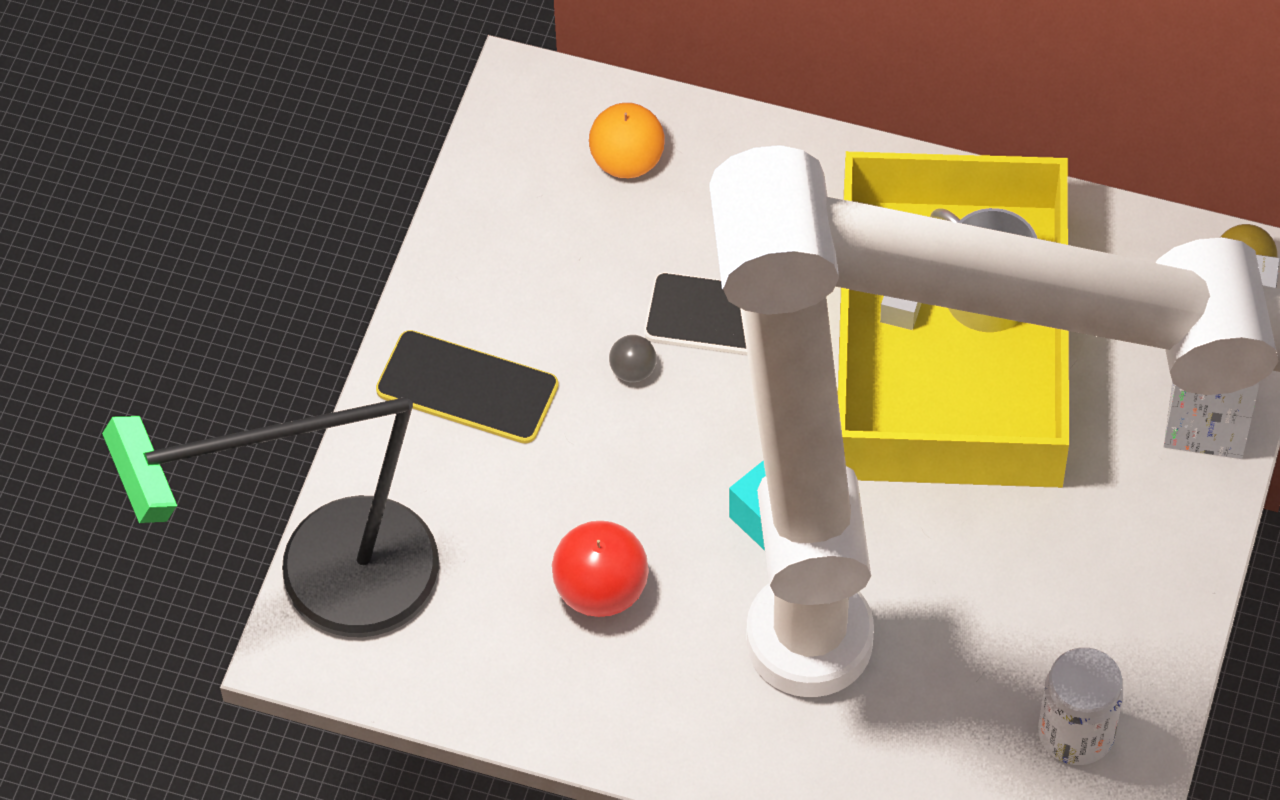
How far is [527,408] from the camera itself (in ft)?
11.206

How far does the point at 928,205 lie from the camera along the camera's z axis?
11.566 ft

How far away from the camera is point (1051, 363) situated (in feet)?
11.271

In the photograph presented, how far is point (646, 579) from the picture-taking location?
3291 mm

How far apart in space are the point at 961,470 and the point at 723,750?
33.4 centimetres

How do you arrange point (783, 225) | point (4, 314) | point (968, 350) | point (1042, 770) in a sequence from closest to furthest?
point (783, 225)
point (1042, 770)
point (968, 350)
point (4, 314)

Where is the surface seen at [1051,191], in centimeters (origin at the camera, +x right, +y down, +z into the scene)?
(37.5, -19.0, 349.8)

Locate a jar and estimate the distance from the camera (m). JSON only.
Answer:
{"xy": [1081, 706], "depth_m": 3.149}

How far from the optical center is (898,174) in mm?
3487

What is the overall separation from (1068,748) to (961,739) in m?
0.096

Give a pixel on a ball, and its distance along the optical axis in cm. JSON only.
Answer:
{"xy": [632, 358], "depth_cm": 340.3}

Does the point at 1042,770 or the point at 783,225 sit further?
the point at 1042,770

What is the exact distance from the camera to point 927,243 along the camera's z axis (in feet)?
9.078

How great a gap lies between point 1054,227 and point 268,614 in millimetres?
802

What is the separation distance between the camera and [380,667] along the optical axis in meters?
3.294

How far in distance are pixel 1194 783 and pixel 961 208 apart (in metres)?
0.921

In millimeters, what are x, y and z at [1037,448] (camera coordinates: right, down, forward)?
(344, 42, 3316)

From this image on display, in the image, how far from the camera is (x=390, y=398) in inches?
134.85

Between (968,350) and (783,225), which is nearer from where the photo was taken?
(783,225)
